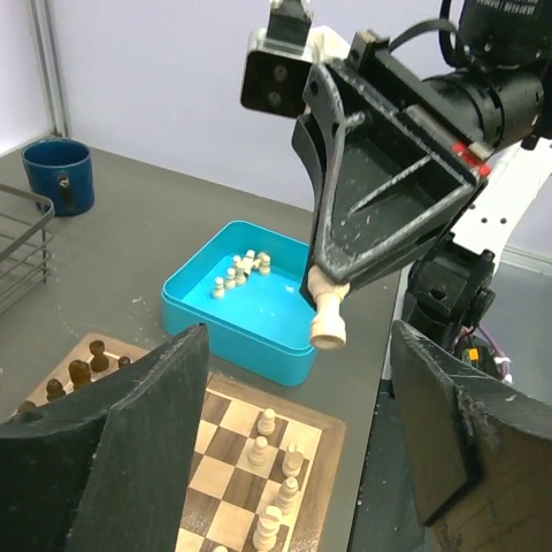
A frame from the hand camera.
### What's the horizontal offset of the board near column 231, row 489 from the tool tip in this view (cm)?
5.4 to the left

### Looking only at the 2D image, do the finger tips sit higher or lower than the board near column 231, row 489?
higher

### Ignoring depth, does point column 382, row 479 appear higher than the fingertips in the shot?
no

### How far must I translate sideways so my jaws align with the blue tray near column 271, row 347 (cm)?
2.6 to the left

